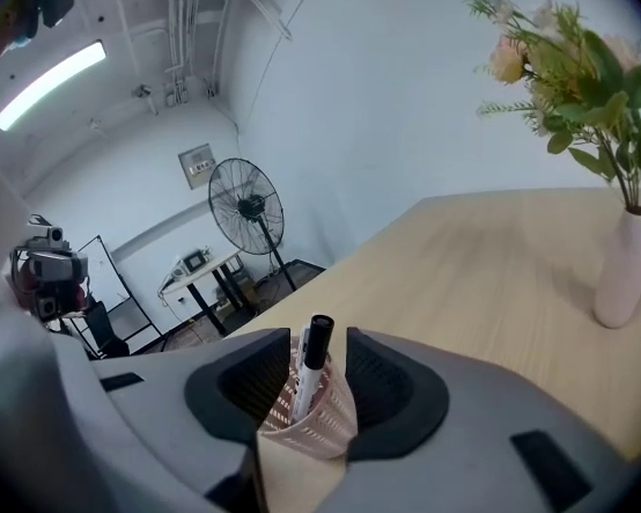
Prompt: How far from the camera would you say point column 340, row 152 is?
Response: about 974mm

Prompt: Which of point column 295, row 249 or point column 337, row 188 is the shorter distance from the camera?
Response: point column 337, row 188

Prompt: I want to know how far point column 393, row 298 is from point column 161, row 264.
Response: about 2838mm

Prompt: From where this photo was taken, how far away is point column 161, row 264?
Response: about 1915mm

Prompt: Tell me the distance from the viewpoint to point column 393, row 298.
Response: about 281mm

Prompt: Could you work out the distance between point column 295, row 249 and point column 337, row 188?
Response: about 1553mm

